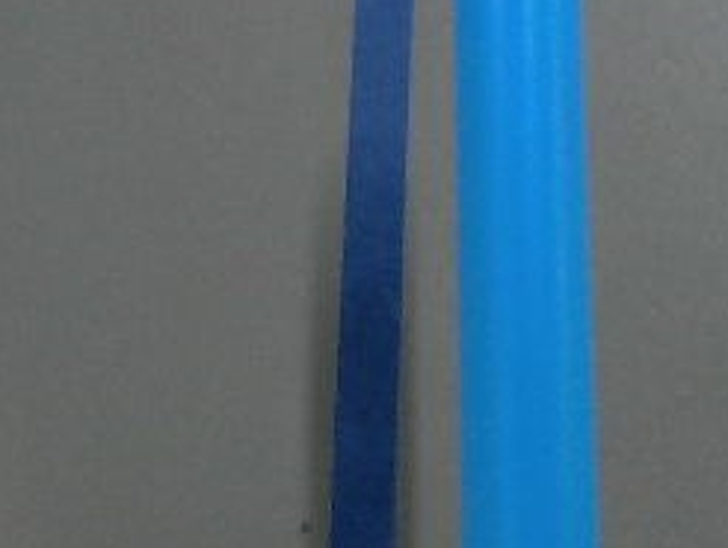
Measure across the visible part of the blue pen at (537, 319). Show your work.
Actual size ≈ 1.4 cm
Opposite edges: (462, 321), (589, 319)
Apparent size = √((589 - 462)² + (321 - 319)²) = 127 px
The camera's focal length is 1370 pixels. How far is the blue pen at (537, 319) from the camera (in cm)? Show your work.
Depth = focal length × actual size / apparent size = 1370 × 1.4 / 127 = 15.1 cm
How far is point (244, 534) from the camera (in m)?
0.213
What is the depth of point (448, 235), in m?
0.223
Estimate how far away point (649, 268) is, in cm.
22.0
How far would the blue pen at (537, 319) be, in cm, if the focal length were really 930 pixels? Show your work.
Depth = focal length × actual size / apparent size = 930 × 1.4 / 127 = 10.3 cm
